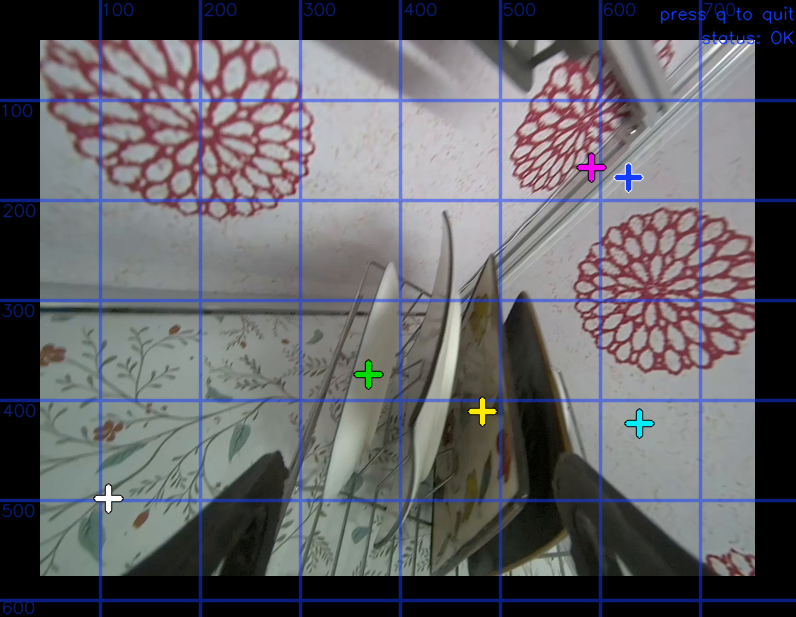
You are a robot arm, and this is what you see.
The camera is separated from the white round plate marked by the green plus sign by 19.9 cm.
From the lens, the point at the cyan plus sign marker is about 39.2 cm away.
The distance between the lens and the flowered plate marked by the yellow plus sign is 24.7 cm.
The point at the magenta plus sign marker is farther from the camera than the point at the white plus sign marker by 17.8 cm.
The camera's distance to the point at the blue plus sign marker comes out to 40.5 cm.
